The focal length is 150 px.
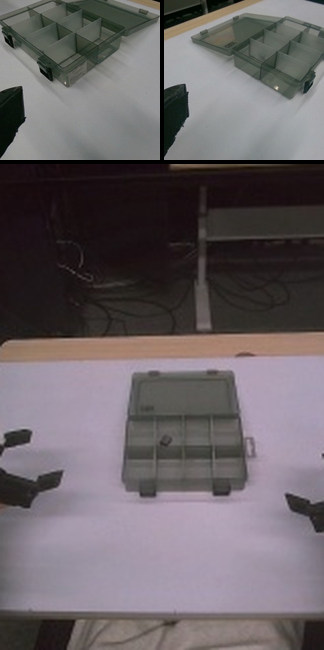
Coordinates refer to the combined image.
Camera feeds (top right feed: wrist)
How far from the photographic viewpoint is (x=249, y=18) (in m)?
0.429

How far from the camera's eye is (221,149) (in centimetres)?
18.2

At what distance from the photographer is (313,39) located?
0.297 m

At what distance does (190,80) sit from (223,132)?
117 millimetres

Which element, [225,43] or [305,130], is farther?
[225,43]

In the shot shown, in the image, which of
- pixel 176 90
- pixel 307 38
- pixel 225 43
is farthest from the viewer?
pixel 225 43

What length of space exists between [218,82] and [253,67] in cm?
6.7

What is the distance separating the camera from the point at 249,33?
0.376 metres

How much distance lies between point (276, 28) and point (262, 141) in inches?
10.17

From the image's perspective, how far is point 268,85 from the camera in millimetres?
249

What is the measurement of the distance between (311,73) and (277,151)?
127 millimetres

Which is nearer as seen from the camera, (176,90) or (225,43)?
(176,90)

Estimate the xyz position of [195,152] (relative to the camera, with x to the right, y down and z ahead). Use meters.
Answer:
(-0.060, 0.090, 0.179)

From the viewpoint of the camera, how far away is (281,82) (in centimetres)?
22.4

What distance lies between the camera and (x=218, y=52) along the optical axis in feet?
1.049

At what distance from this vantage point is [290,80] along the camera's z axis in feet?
0.675

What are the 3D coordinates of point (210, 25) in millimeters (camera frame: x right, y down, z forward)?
(-96, -155, 413)
